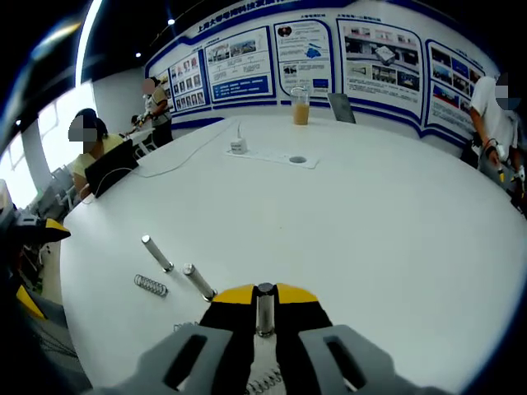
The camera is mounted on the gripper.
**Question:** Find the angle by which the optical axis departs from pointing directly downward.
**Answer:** about 54 deg

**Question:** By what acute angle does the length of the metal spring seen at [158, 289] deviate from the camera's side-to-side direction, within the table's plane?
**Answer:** about 10 deg

